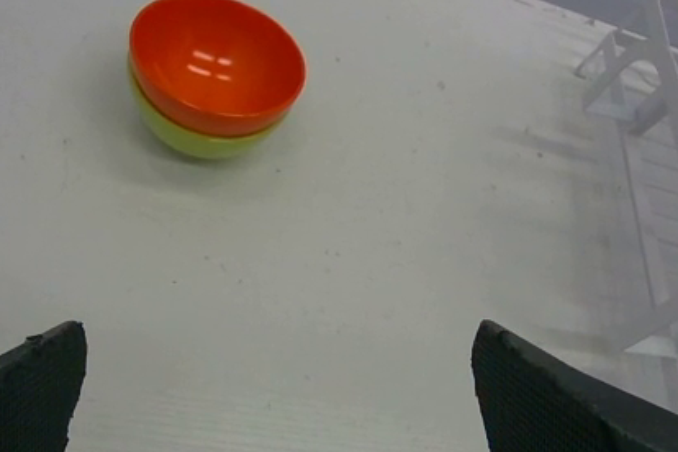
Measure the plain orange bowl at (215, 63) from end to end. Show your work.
Physical size ≈ 11.0 cm
Edge pixels: (133, 25), (291, 104)
Apparent size = √((291 - 133)² + (104 - 25)²) = 177 px
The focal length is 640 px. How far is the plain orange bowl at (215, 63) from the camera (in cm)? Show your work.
Distance = focal length · physical size / apparent size = 640 · 11.0 / 177 = 39.8 cm
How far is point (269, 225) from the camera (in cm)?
45.2
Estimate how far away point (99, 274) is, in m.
0.40
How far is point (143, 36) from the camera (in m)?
0.40
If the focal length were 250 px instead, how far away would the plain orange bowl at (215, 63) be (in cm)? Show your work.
Distance = focal length · physical size / apparent size = 250 · 11.0 / 177 = 15.5 cm
